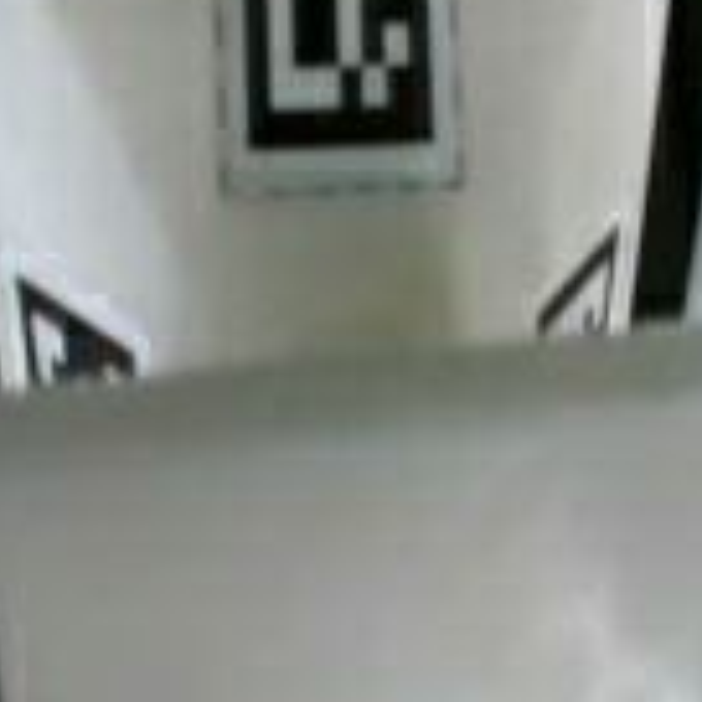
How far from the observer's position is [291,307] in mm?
81

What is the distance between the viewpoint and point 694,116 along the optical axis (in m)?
0.119

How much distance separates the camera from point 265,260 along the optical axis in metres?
0.081

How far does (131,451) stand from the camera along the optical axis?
2.03 inches

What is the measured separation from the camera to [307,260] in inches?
3.19
